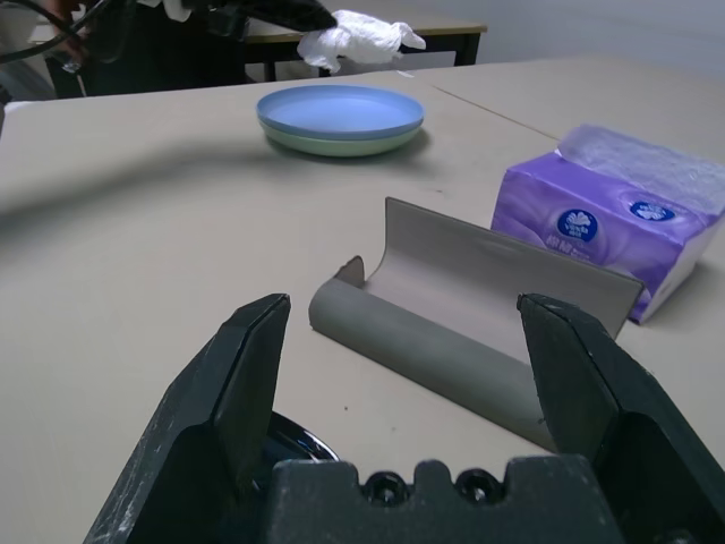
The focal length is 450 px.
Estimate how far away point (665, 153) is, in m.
0.28
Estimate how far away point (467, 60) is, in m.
1.45
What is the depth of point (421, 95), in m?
0.69
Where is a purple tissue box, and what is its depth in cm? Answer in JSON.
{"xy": [562, 206], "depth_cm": 29.1}
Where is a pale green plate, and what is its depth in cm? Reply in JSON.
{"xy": [329, 147], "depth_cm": 44.6}
